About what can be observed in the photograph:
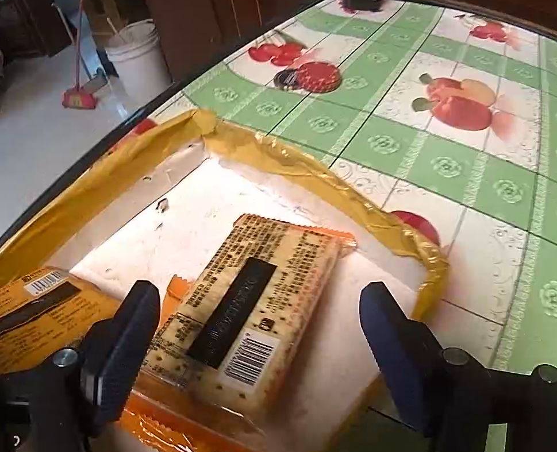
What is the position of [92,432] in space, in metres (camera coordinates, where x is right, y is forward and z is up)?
(-0.042, 0.064, -0.050)

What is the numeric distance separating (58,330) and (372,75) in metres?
0.317

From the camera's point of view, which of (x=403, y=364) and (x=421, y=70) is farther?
(x=421, y=70)

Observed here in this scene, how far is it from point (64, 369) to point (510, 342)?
191mm

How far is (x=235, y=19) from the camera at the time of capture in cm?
122.8

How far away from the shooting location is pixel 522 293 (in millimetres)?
162

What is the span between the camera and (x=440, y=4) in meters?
0.403

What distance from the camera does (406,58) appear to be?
317mm

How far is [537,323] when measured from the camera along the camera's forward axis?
150 mm

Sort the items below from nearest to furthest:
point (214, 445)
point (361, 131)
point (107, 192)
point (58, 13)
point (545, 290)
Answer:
point (214, 445) → point (545, 290) → point (107, 192) → point (361, 131) → point (58, 13)

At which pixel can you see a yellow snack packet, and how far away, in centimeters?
(30, 316), 14.0 centimeters

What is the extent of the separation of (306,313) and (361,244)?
0.056 meters

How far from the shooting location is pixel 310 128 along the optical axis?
0.870 ft

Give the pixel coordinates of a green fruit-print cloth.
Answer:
(450, 155)

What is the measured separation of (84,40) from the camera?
6.318ft

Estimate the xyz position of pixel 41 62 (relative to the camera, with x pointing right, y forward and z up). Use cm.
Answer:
(-232.1, 262.6, 156.1)

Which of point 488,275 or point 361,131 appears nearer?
point 488,275

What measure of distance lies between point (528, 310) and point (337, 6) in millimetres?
447

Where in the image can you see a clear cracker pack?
(249, 316)

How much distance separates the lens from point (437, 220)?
200 millimetres
